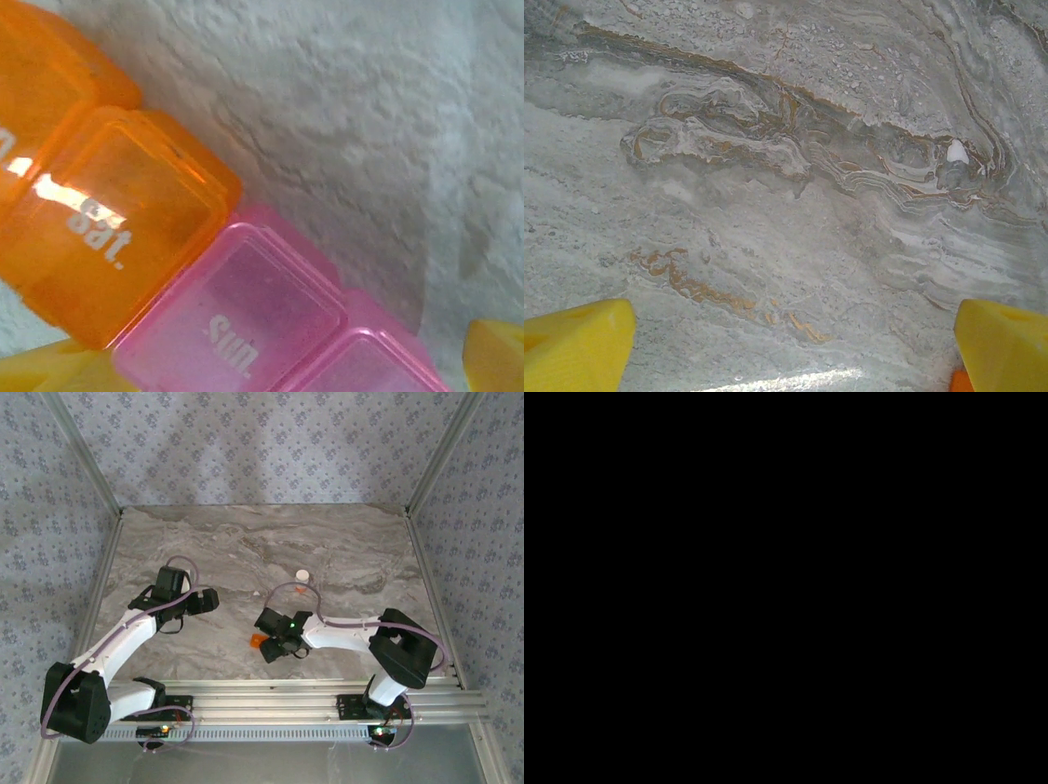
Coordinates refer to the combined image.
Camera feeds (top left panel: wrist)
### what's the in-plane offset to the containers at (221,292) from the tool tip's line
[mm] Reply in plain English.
Shift it 14 mm left and 25 mm up.

